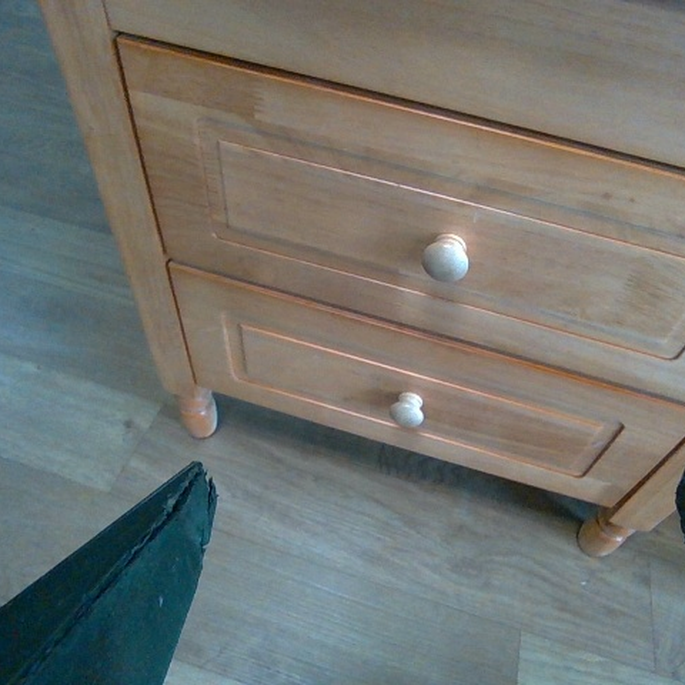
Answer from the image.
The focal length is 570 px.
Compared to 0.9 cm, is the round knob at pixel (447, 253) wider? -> yes
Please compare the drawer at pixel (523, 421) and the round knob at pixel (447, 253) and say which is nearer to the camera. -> the round knob
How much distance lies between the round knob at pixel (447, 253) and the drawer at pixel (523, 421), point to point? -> 16.9 cm
